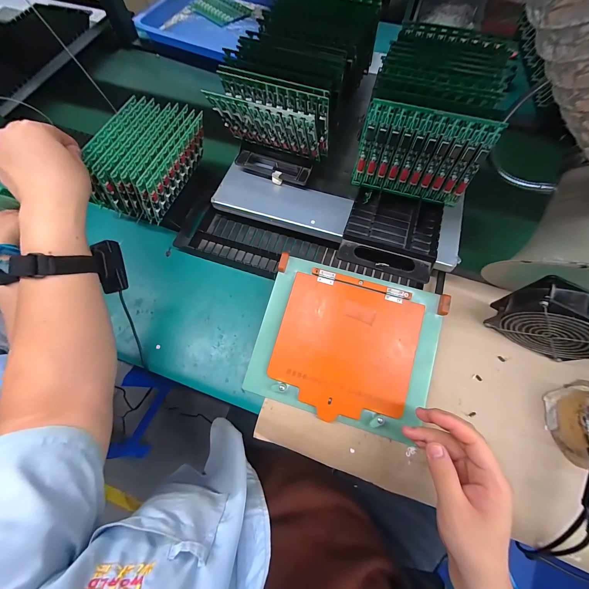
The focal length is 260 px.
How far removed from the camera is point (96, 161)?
0.381 meters

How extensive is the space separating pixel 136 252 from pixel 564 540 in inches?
28.64

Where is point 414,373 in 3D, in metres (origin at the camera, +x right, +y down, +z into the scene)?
(0.175, 0.115, 0.386)

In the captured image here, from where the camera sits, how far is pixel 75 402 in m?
0.284

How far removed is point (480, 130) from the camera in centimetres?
33.1

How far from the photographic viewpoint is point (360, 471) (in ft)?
1.188

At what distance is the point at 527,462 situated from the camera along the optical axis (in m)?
0.357

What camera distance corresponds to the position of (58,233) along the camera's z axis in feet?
0.974

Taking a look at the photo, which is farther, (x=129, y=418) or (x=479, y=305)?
(x=129, y=418)

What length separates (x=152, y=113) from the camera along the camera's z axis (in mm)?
428

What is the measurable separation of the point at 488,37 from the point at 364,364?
528 mm

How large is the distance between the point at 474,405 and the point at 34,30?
1189 mm

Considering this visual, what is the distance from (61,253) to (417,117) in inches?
18.29

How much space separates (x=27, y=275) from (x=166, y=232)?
246mm

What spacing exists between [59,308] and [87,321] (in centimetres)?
2.9

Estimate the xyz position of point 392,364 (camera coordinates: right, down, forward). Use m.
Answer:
(0.138, 0.098, 0.372)

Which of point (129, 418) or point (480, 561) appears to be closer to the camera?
point (480, 561)

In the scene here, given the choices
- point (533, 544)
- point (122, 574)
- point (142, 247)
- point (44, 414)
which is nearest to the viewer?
point (122, 574)

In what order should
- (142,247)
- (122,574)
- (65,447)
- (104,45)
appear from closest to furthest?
(122,574) < (65,447) < (142,247) < (104,45)

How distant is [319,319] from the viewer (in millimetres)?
396

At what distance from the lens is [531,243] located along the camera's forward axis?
384mm

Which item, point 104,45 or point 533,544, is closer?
point 533,544

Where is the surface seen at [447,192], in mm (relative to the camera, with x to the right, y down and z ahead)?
(231, -155, 400)
